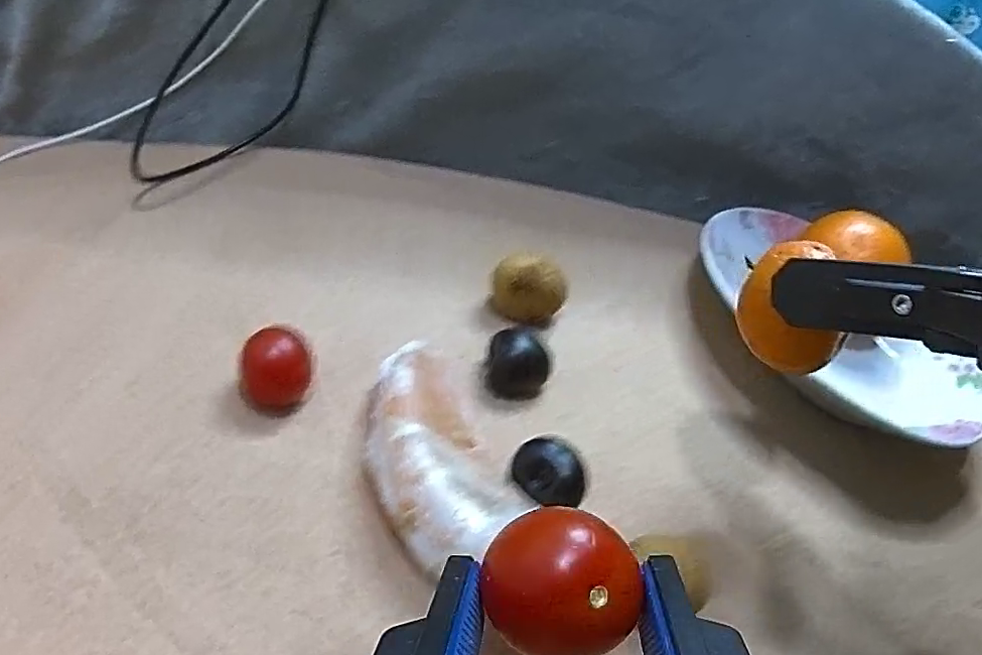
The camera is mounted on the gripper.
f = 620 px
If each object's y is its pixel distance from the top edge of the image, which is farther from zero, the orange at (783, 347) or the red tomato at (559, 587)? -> the red tomato
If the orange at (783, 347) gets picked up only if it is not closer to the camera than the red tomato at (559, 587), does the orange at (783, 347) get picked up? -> yes
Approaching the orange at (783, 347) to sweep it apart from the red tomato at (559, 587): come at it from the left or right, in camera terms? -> left
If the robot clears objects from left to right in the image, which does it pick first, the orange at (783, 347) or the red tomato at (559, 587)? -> the red tomato
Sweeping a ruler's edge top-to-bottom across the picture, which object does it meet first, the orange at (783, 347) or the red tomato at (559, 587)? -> the orange
